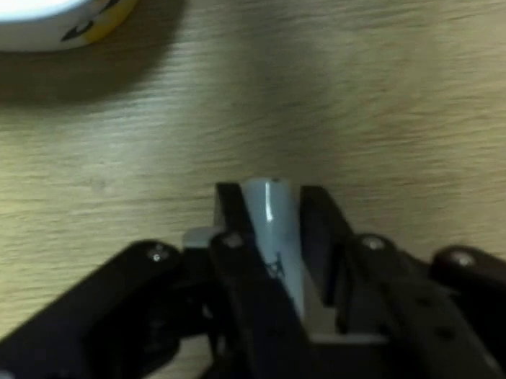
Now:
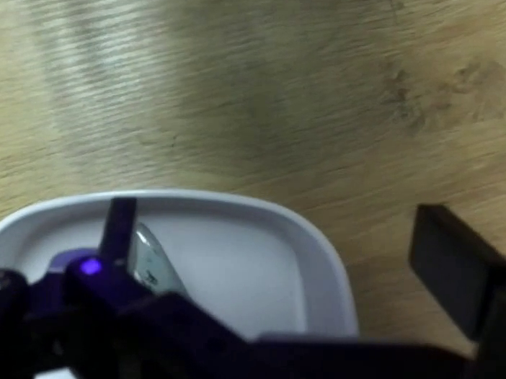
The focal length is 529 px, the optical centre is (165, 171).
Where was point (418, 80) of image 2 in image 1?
out of view
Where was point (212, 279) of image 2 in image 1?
out of view
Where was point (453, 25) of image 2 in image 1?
out of view
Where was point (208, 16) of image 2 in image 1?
out of view
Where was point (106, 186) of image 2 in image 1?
out of view
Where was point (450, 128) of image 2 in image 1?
out of view
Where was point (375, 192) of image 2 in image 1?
out of view
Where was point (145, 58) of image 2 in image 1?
out of view
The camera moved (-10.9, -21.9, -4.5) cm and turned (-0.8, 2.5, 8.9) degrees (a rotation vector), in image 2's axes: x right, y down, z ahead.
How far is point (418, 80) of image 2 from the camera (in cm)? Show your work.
Same point in image 1: out of view, so can't triangulate
Depth ~ 29.4 cm
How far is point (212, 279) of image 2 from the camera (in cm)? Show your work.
Same point in image 1: out of view, so can't triangulate
Depth ~ 28.3 cm
